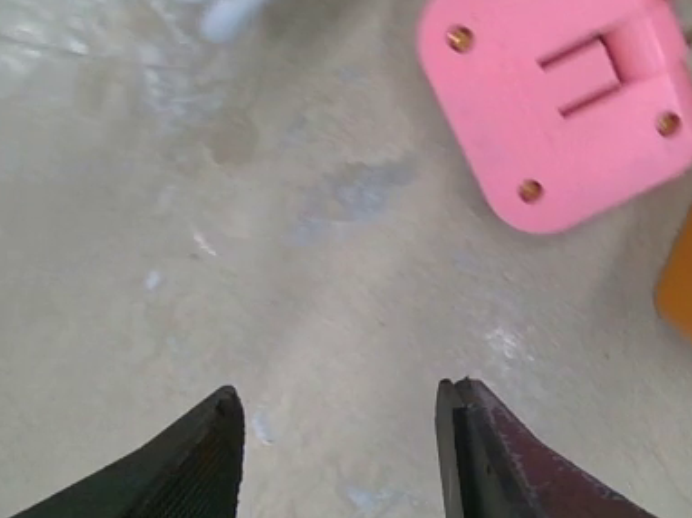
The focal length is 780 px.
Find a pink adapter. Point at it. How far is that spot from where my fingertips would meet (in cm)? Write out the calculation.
Where the fingertips would meet: at (352, 395), depth ≈ 14.8 cm
Pink adapter: at (549, 29), depth ≈ 17.6 cm
Forward = object depth - fingertip depth = 17.6 - 14.8 = 2.8 cm
Right of the fingertips ≈ 4.3 cm
Down from the fingertips ≈ -7.8 cm
Distance = √(forward² + right² + down²) = √(2.8² + 4.3² + (-7.8)²) = 9.3 cm
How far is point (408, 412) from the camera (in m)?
0.224
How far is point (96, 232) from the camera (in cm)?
20.5
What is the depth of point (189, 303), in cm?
21.2
